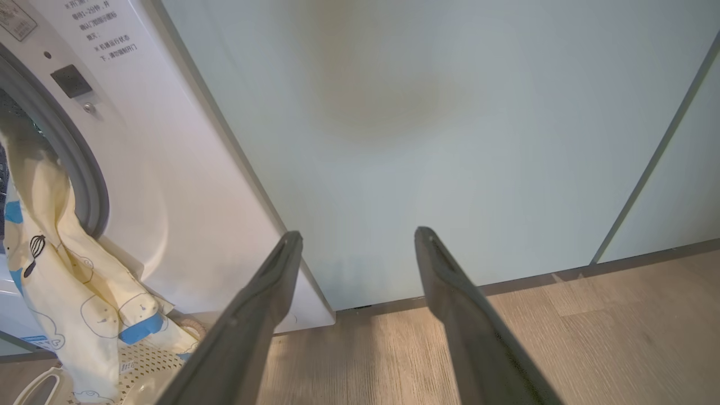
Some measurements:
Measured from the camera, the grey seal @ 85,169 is 26 centimetres away.
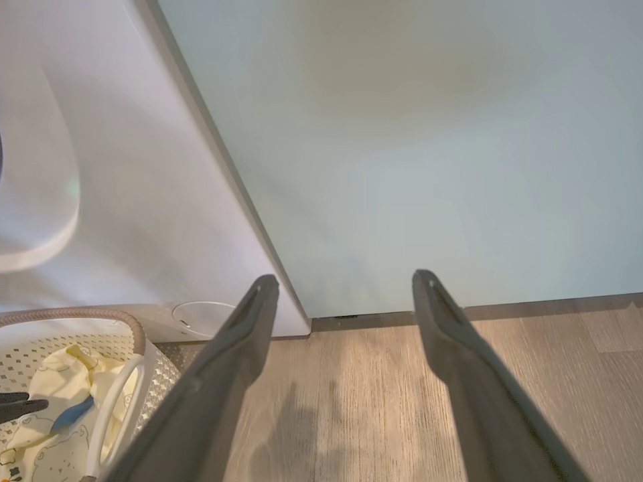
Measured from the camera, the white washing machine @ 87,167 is 24 centimetres away.
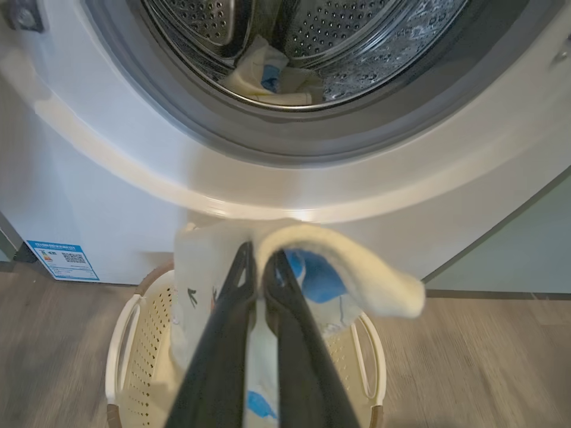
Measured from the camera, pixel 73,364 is 40 centimetres away.
